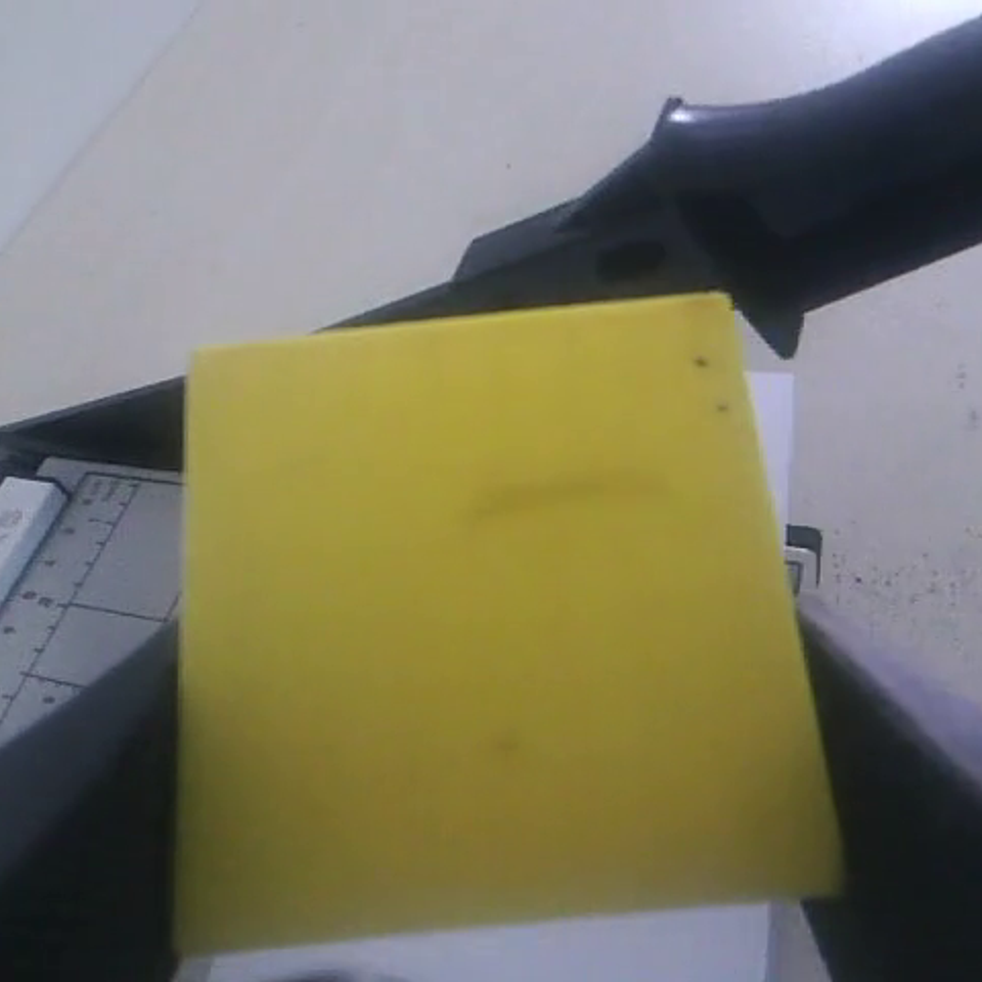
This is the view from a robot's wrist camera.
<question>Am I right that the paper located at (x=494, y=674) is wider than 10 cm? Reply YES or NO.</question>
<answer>NO.</answer>
